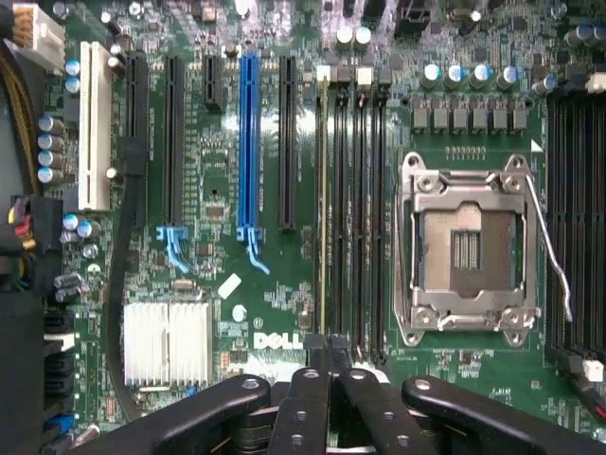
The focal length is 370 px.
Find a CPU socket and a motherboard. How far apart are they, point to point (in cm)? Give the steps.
CPU socket: pixel (466, 223), depth ≈ 19.7 cm
Motherboard: pixel (356, 170), depth ≈ 19.8 cm
Difference across the image ≈ 6.5 cm
Depth difference = 19.8 − 19.7 = 0.1 cm
Straight-line distance = √(difference across the image² + depth difference²) = √(6.5² + 0.1²) = 6.5 cm
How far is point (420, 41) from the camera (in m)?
0.201
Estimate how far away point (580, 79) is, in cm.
18.3
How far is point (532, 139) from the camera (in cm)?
19.9
